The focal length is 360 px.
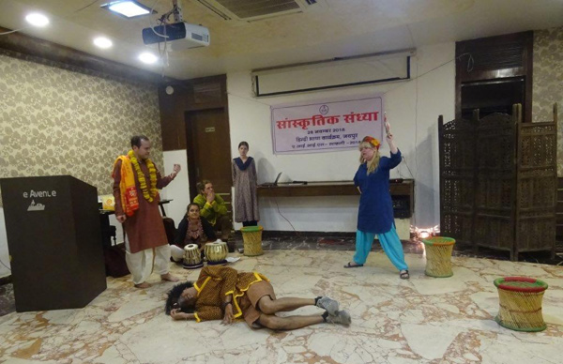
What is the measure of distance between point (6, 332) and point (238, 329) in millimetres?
1871

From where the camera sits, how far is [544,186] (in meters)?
3.83

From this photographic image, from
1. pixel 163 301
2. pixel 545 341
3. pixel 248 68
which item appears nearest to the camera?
pixel 545 341

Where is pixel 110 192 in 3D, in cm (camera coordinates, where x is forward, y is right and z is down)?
(529, -253, 16)

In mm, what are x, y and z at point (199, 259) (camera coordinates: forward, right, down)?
(4293, -985, 929)

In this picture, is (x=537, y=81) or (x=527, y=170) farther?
(x=537, y=81)

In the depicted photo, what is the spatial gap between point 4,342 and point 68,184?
128 cm

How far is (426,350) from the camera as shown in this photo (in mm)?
2217

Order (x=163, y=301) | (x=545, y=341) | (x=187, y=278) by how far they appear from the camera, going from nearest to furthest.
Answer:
(x=545, y=341), (x=163, y=301), (x=187, y=278)

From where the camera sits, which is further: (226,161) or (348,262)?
(226,161)

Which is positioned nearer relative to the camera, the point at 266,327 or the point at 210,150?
the point at 266,327

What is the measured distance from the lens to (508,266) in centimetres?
371

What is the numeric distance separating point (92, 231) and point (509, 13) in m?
4.89

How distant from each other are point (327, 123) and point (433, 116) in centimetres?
148

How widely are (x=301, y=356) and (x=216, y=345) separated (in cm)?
60

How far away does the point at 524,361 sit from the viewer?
2041 millimetres

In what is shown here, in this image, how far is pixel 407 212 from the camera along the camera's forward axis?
15.8 ft

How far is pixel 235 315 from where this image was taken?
2646 mm

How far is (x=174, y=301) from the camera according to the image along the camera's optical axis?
2.85 meters

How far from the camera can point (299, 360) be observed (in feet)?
7.11

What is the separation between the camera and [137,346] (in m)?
2.48

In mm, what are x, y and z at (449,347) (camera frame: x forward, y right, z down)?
(2236, 1053, 1035)

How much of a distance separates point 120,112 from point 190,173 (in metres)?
1.49
